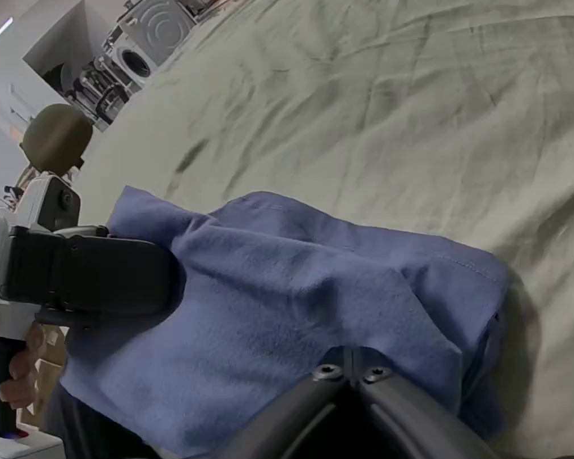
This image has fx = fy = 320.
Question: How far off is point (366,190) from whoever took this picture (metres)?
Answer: Somewhere near 0.182 metres.

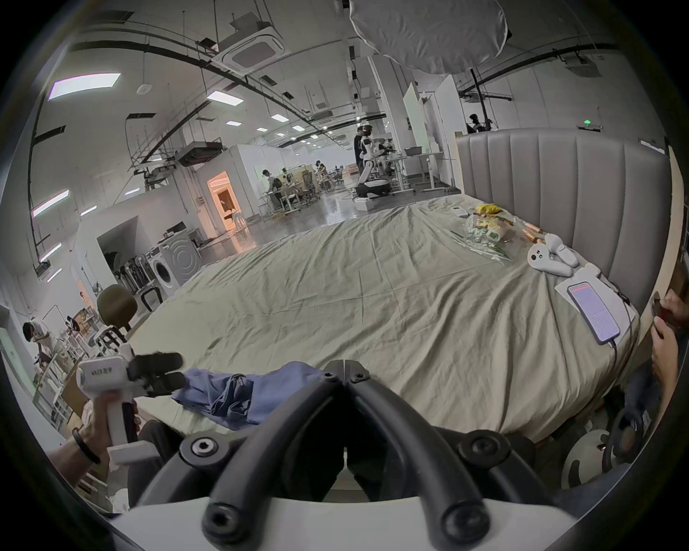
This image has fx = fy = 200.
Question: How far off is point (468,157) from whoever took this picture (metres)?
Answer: Somewhere near 0.808 metres.

